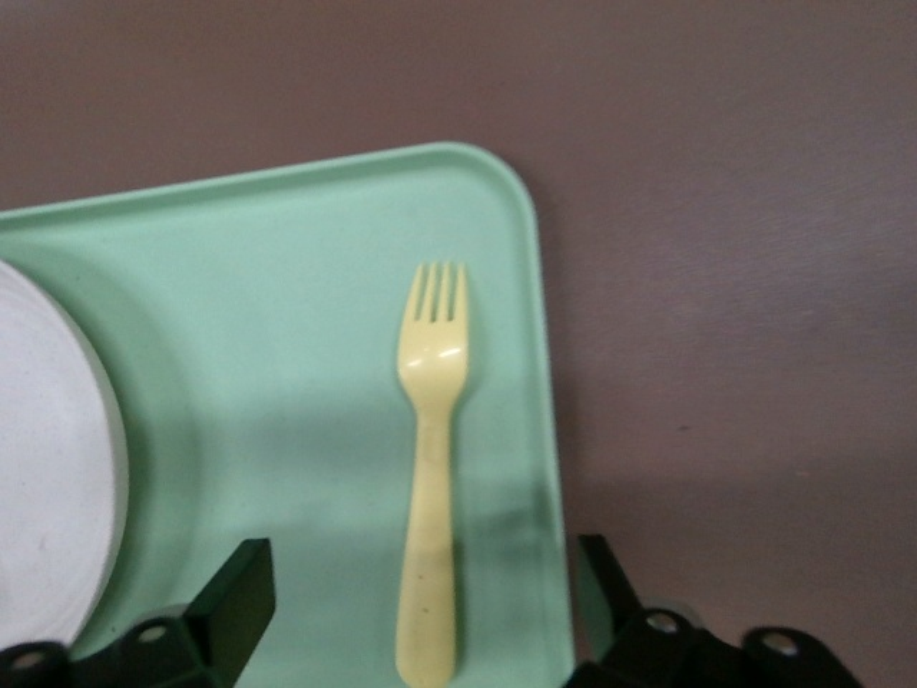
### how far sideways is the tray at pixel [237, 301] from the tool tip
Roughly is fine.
Something like 8 centimeters left.

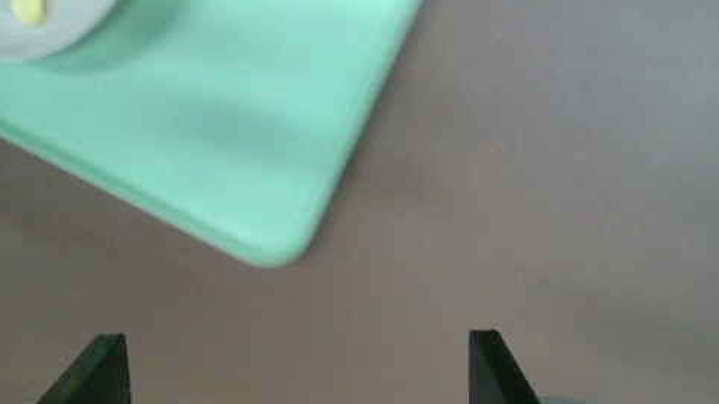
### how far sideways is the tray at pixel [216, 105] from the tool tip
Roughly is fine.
Something like 6 centimeters left.

